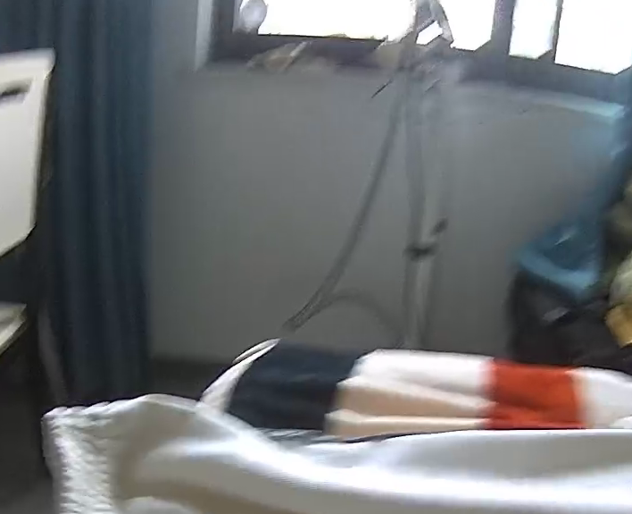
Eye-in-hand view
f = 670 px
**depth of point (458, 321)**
1.76 m

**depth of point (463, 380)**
0.61 m

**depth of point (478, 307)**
1.75 m

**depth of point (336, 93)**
1.71 m

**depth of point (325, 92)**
1.72 m

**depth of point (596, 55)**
1.70 m

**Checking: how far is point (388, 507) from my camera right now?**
0.36 m

